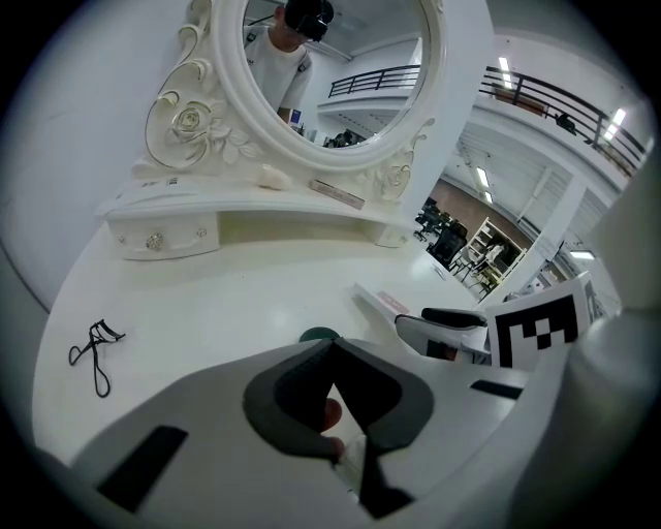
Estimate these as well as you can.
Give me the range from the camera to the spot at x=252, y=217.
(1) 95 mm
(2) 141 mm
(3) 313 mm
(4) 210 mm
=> (3)
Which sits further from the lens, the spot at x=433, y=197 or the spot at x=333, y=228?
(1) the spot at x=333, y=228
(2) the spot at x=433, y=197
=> (2)
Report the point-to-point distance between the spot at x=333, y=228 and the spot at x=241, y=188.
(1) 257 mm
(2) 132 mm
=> (1)
